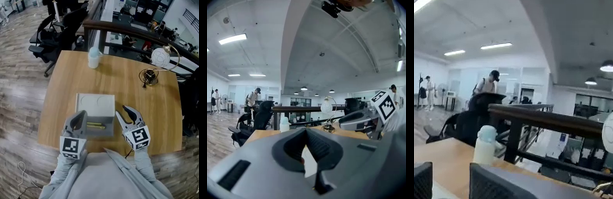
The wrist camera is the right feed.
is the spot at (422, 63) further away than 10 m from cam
no

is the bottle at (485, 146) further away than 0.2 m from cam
yes

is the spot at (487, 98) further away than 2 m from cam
no

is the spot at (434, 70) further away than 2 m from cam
yes

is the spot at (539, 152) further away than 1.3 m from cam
yes

